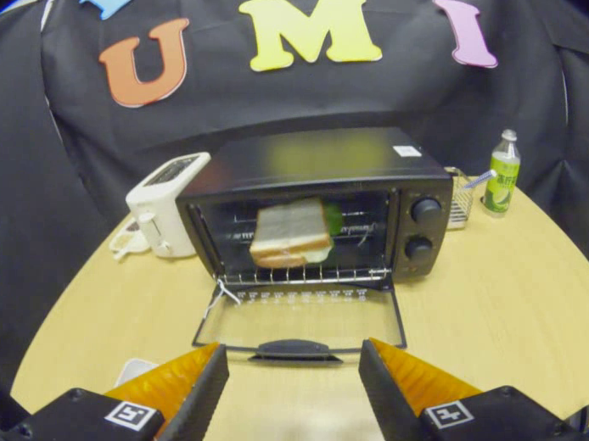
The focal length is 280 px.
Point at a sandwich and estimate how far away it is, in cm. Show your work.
Pixel: (292, 232)
Endpoints: (251, 243), (328, 227)
Apparent size = sqrt((328 - 251)^2 + (243 - 227)^2) = 79 px
Real size: about 9.6 cm
Distance from the camera = focal length * real size / apparent size = 280 * 9.6 / 79 = 34.0 cm
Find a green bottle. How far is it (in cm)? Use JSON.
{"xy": [501, 175], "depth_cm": 39.4}
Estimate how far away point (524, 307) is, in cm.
28.1
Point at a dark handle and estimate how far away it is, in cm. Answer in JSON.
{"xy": [292, 349], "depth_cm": 27.5}
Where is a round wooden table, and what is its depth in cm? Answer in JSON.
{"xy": [508, 328], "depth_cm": 26.4}
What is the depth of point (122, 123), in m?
0.619
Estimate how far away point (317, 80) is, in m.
0.573
